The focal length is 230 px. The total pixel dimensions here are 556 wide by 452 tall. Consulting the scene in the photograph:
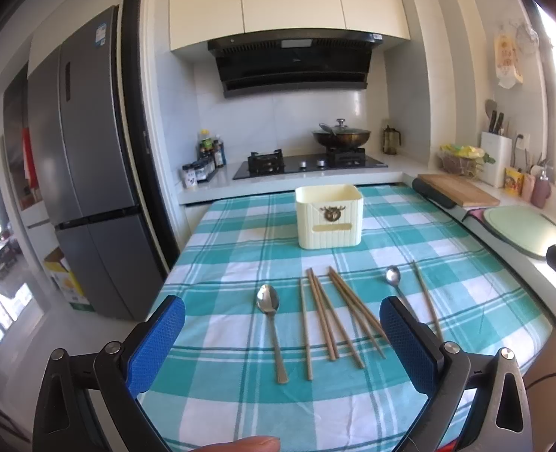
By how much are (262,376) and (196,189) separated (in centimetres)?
87.5

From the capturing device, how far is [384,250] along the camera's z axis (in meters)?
0.530

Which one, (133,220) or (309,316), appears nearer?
(309,316)

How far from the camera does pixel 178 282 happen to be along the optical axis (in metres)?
0.501

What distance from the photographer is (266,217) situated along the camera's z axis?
30.31 inches

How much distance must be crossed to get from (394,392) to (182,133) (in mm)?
1270

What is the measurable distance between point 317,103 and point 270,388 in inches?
58.12

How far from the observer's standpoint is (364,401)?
221 millimetres

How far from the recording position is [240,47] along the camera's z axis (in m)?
0.900

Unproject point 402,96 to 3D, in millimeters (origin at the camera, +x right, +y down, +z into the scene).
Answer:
(744, -788, 1090)

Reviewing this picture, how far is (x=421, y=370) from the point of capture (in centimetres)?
6.1

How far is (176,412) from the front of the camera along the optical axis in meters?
0.221

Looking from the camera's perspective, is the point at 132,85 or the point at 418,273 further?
the point at 132,85

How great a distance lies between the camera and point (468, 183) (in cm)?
69.3

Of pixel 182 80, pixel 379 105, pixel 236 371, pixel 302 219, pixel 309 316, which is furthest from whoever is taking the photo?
pixel 379 105

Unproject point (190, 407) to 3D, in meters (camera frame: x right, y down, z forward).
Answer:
(-0.125, 0.252, 0.232)

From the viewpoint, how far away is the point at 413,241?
21.27 inches

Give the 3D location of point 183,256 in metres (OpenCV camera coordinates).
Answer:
(-0.263, 0.083, 0.601)

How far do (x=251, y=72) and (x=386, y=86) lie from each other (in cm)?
90.0

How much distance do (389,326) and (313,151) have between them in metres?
1.473

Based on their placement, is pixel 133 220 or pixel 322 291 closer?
pixel 322 291

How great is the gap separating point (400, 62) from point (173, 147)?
1349mm

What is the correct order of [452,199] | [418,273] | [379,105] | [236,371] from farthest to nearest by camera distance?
[379,105]
[452,199]
[418,273]
[236,371]
